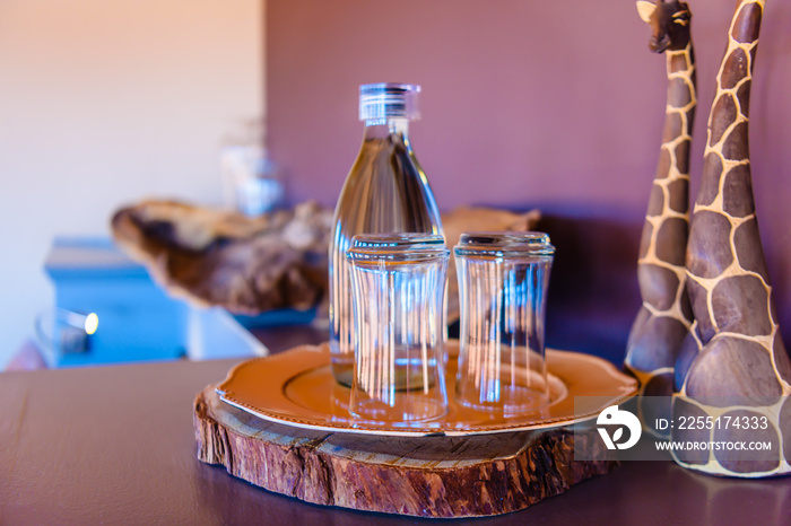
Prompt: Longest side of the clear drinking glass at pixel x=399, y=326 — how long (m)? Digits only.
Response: 0.138

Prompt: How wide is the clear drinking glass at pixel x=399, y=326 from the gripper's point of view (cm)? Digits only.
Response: 6.5

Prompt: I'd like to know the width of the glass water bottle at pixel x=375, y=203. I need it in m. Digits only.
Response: 0.085

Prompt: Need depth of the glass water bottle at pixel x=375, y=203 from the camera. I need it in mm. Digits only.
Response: 952

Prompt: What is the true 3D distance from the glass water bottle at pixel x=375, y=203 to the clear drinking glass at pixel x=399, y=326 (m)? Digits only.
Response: 0.169

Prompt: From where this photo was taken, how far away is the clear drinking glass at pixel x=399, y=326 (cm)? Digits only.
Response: 81.5

